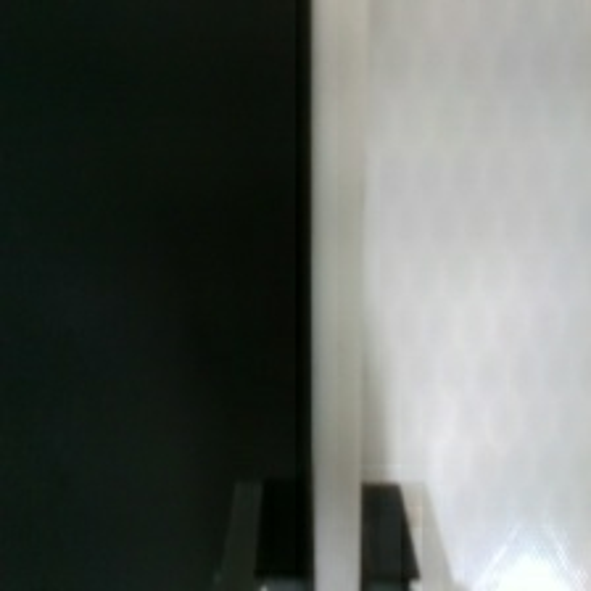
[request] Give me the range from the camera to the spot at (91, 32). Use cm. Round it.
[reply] 9 centimeters.
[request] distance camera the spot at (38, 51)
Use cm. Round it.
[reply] 9 centimeters.
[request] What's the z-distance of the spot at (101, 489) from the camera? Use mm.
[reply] 103 millimeters.
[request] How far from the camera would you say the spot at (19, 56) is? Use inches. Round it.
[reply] 4 inches.
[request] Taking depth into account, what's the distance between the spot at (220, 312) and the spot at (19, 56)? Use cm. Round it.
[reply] 5 centimeters.
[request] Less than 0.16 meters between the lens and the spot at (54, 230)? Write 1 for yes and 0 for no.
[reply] 1
